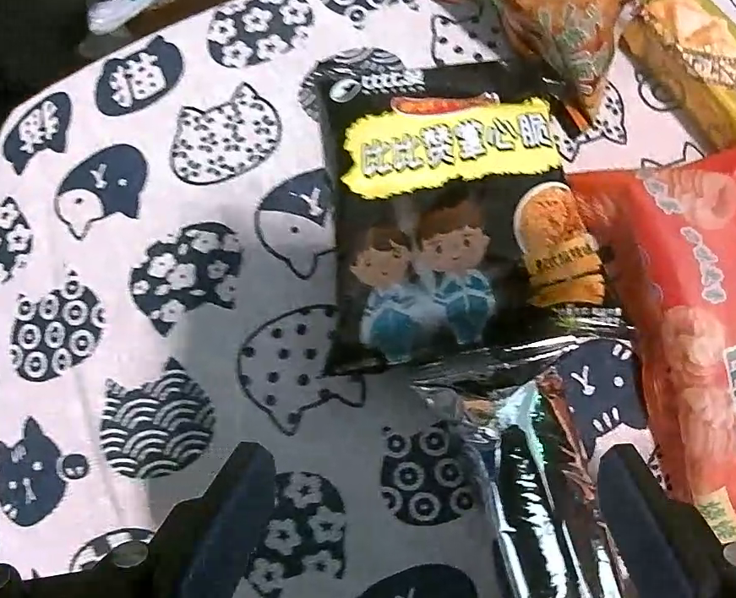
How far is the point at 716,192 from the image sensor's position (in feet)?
0.402

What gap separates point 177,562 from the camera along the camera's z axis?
73mm

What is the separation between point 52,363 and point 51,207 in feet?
0.197

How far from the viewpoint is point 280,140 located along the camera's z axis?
0.580 ft

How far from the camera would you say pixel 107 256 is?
0.547ft

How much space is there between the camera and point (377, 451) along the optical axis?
5.93 inches

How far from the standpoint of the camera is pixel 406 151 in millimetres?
146

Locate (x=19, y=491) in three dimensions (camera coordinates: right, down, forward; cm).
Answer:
(-12.4, 6.4, 14.2)

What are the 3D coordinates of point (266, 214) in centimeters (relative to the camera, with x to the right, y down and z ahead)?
(-3.5, -2.8, 17.2)

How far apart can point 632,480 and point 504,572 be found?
54 millimetres

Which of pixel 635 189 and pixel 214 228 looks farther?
pixel 214 228

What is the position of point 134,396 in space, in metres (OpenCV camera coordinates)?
(-0.076, 0.031, 0.153)

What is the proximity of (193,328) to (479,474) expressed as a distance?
0.323ft

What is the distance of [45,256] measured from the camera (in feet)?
0.542

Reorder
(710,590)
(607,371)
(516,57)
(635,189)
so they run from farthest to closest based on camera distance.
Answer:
(516,57), (607,371), (635,189), (710,590)

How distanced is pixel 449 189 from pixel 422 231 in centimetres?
1.4

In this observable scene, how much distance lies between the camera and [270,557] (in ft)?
0.461

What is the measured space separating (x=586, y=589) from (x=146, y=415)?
0.139 metres

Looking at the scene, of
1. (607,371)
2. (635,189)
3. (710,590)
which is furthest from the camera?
(607,371)

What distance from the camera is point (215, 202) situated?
0.567ft

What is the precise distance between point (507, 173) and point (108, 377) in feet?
0.456

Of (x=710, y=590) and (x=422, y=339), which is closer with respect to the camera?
(x=710, y=590)
